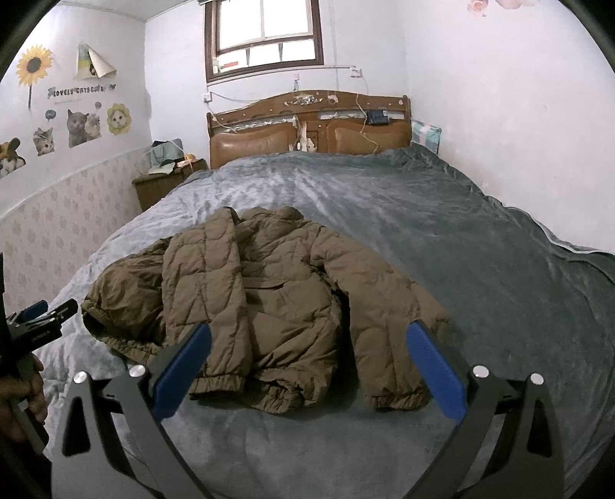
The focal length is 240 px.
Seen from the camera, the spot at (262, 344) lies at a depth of 30 cm.
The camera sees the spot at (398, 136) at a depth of 160 cm.
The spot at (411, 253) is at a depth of 57 cm.
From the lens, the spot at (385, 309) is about 27 cm away.
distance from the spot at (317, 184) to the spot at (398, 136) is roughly 103 cm
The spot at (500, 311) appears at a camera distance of 35 cm.
